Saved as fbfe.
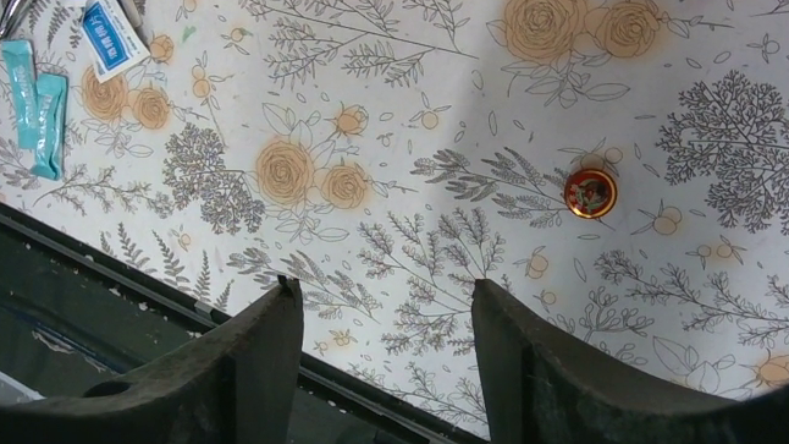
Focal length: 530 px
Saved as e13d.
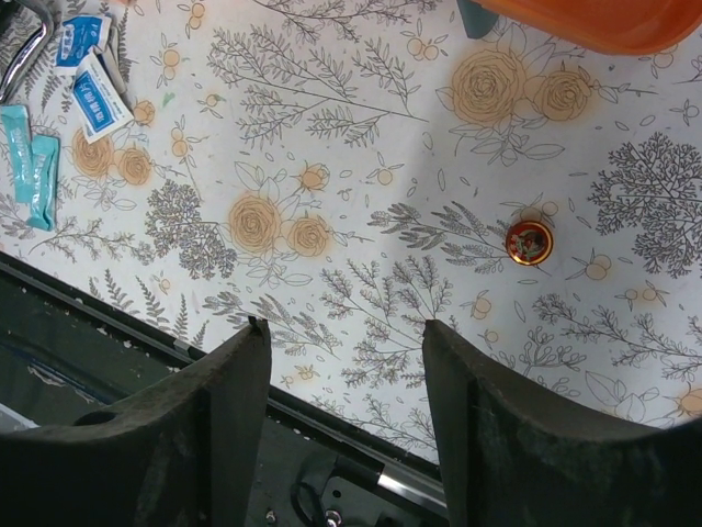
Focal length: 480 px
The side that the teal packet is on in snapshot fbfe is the left.
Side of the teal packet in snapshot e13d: left.
